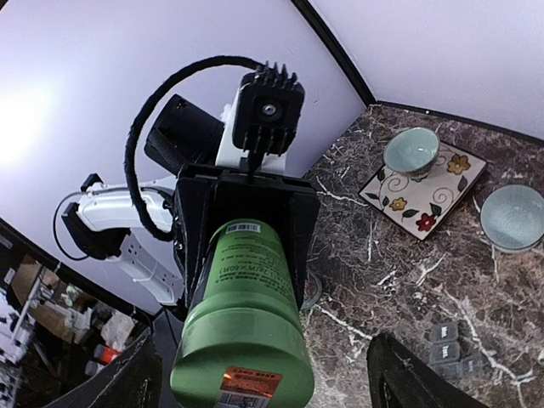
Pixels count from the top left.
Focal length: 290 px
- Work out how far left or right the green bottle at pixel column 242, row 357 is from the claw. Report lengths in centimeters.
- left by 0.7 centimetres
